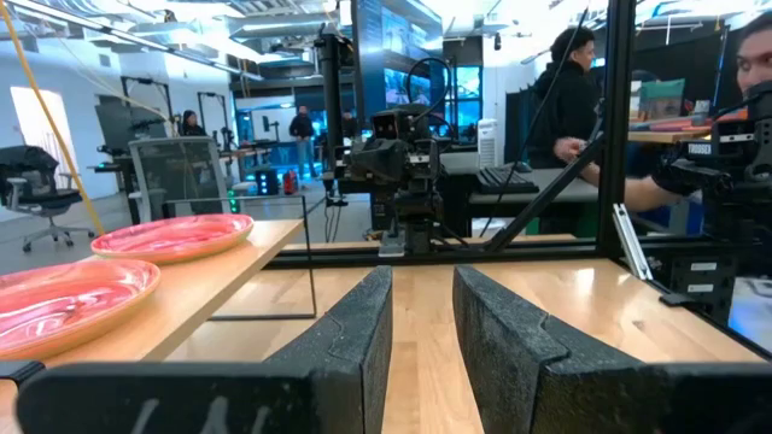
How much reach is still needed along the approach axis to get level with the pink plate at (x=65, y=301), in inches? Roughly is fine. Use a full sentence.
Along the tool axis, the pink plate at (x=65, y=301) sits beyond the tool tip by 6 inches.

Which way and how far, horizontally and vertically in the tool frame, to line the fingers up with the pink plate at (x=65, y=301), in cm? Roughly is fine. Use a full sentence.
Move the gripper 26 centimeters to the left and 10 centimeters down.

